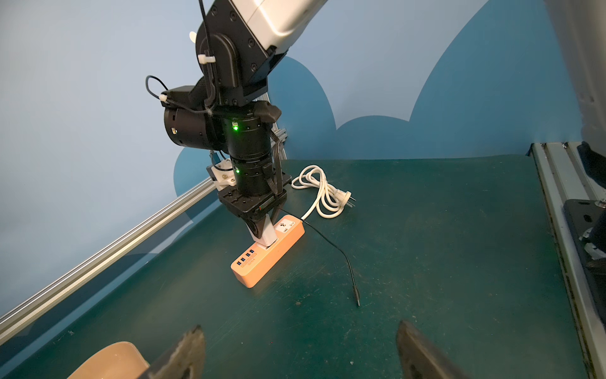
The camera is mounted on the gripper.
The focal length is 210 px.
* **camera proximity the point at (x=151, y=110) vs the point at (x=364, y=218):** The point at (x=364, y=218).
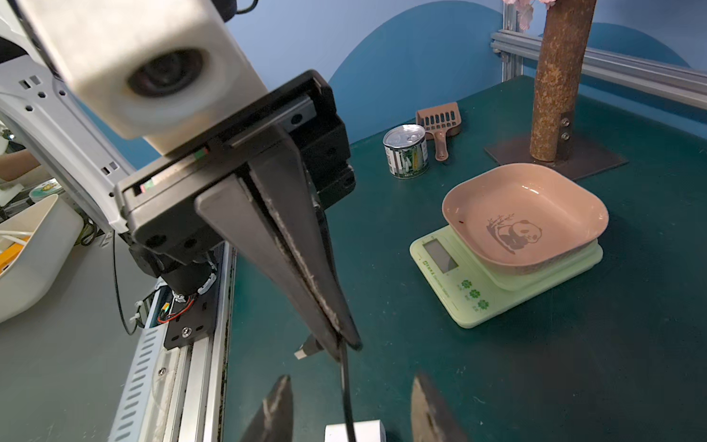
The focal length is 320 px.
* **camera proximity the point at (x=51, y=15) vs the point at (x=702, y=242):** The point at (x=51, y=15).
